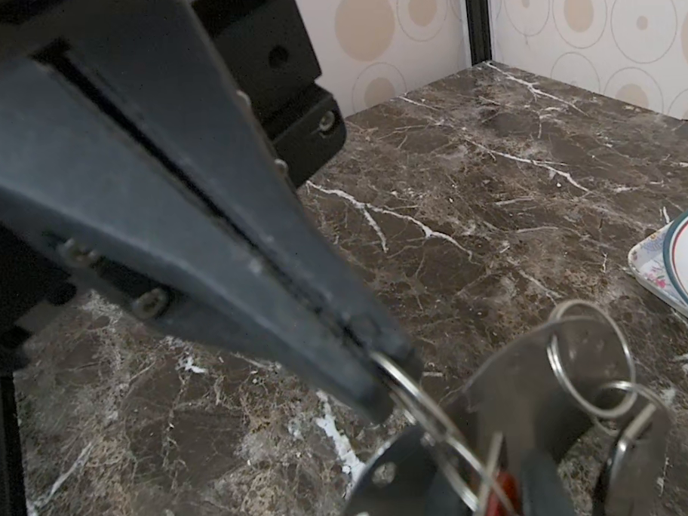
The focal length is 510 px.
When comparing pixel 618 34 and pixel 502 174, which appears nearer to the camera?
pixel 502 174

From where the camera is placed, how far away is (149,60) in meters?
0.099

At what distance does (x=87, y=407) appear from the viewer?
45.7 cm

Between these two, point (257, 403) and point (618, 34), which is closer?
point (257, 403)

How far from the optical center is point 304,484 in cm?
35.1

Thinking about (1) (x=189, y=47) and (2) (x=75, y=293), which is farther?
(2) (x=75, y=293)

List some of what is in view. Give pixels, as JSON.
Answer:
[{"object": "raised grey key ring", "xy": [627, 353]}]

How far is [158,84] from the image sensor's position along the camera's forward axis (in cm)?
9.7

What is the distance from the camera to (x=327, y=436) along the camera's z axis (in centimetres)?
37.1

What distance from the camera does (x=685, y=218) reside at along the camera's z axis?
38.6cm

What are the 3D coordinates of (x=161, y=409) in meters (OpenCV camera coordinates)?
(-0.121, 0.098, 0.435)

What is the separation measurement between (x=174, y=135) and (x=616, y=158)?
55.2 centimetres

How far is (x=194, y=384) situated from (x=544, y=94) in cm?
56.2

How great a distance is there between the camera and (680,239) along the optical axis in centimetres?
37.2

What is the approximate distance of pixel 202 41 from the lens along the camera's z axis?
0.101m

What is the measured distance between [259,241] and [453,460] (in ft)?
0.150

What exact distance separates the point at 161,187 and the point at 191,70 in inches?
0.86

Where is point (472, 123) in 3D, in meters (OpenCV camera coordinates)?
(0.177, -0.174, 0.669)
